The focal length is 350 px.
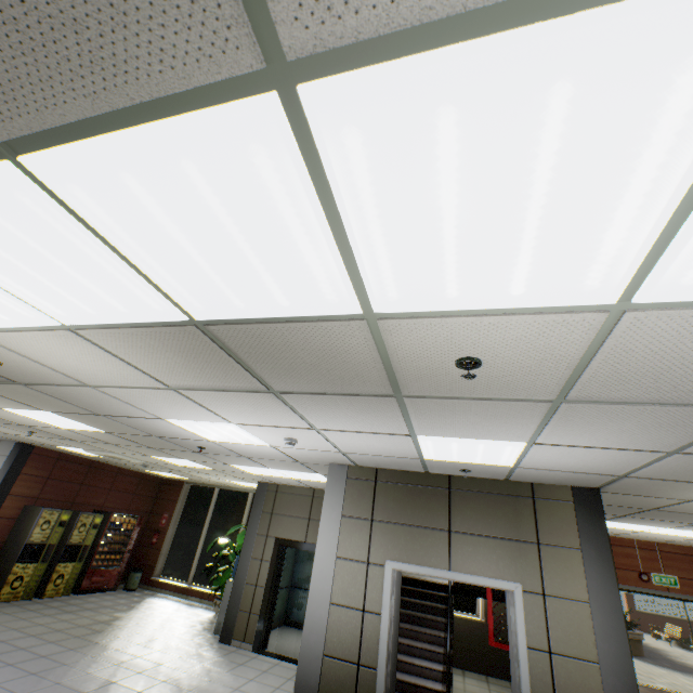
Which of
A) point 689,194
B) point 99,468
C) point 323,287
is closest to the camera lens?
point 689,194

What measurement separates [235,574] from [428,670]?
456 cm

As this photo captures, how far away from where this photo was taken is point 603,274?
1.21 m

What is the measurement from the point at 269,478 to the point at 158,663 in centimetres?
350

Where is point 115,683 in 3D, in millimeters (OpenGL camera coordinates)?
(-3409, -4974, -5109)

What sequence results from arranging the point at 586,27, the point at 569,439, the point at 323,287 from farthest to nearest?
the point at 569,439 > the point at 323,287 > the point at 586,27

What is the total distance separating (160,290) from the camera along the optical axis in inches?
67.9

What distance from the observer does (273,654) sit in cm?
720

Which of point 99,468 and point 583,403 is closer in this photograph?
point 583,403

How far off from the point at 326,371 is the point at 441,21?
181 cm

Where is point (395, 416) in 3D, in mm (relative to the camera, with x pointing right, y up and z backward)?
(409, -580, -2877)

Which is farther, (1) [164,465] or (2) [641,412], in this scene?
(1) [164,465]

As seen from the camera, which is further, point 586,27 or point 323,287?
point 323,287

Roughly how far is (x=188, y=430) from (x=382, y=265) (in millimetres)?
4172

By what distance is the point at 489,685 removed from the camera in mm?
7426

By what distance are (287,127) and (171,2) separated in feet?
1.04

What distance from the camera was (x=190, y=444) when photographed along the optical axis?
5527mm

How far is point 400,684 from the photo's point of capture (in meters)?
5.50

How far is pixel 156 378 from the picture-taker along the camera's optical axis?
115 inches

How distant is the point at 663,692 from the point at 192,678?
38.0 ft

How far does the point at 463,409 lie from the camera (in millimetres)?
2529

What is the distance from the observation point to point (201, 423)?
4125 mm

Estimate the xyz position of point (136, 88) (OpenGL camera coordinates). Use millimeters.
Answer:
(-534, 659, -884)
